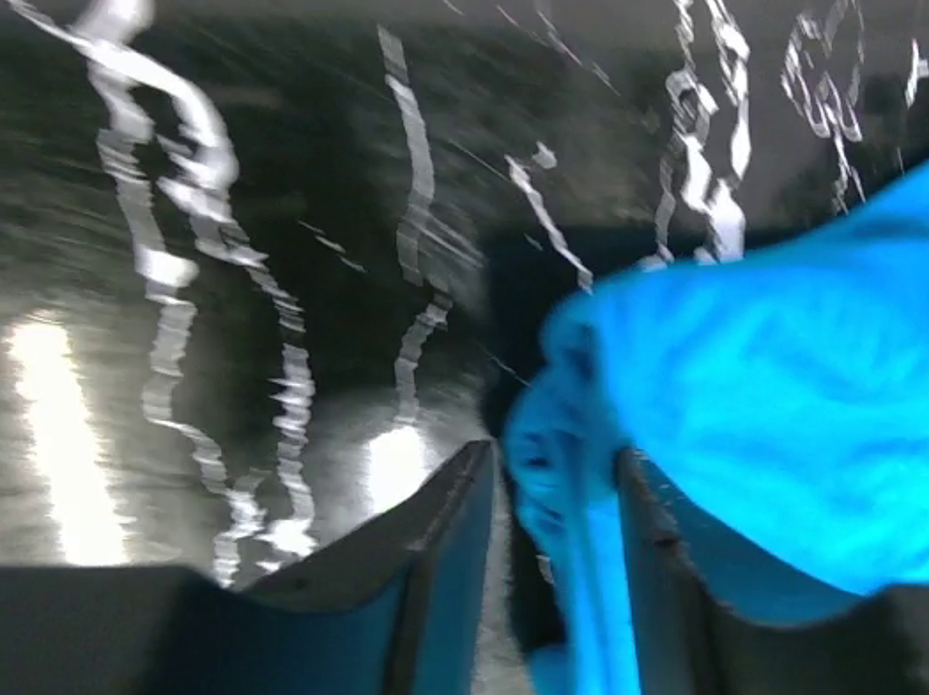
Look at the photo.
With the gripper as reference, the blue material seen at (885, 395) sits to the right.
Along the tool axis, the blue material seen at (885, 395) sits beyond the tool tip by three centimetres.
